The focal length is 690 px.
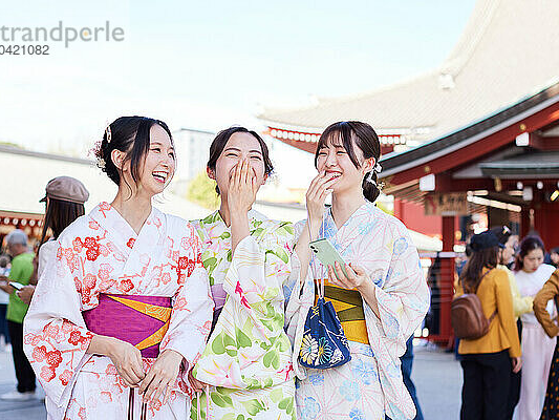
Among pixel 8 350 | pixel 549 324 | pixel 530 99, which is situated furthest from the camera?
pixel 8 350

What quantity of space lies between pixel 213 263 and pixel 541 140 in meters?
8.38

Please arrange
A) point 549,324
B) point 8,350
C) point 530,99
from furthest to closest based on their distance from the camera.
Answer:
point 8,350 → point 530,99 → point 549,324

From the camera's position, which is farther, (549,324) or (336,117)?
(336,117)

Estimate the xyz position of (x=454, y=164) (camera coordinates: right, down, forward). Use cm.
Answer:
(249, -65, 982)

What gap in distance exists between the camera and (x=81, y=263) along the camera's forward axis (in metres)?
2.41

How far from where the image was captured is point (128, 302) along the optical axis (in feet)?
7.92

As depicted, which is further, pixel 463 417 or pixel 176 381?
pixel 463 417

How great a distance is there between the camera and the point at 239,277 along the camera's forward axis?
8.18 feet

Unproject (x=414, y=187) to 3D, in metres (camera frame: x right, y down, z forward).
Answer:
(2.15, -0.36, 10.99)

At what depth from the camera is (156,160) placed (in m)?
2.57

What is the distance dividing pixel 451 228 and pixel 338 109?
4.09 meters

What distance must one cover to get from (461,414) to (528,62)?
9088 millimetres

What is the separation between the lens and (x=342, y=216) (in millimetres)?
2898

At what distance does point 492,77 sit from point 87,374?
40.0 feet

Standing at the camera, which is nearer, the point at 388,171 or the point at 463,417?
the point at 463,417

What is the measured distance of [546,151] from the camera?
32.5ft

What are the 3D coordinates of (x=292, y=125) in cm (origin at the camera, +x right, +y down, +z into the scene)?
(23, -153, 1254)

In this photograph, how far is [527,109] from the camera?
925 centimetres

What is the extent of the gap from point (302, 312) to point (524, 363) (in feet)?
13.2

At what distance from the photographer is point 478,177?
10206mm

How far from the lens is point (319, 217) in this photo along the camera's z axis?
8.68 feet

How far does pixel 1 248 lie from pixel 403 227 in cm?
1564
